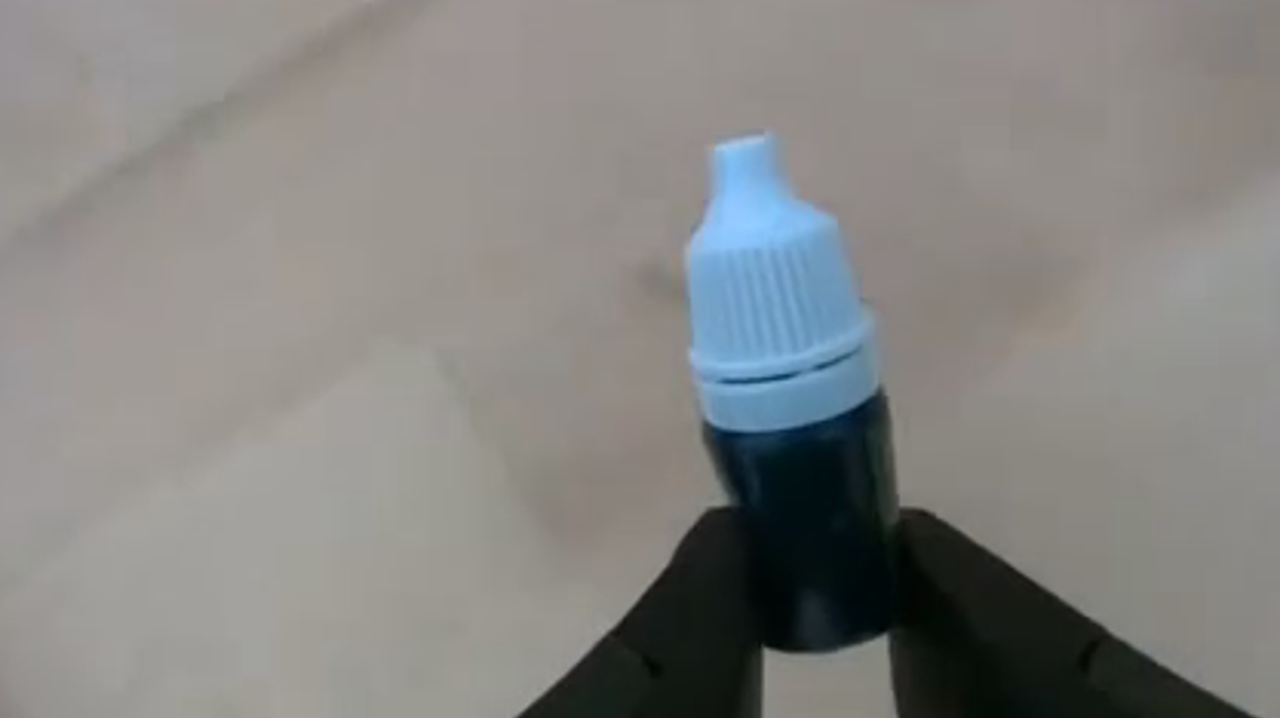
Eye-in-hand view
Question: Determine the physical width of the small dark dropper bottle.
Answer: Approx. 1.8 centimetres

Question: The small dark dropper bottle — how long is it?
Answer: Approx. 5.3 centimetres

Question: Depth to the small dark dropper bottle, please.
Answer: Approx. 9.7 centimetres

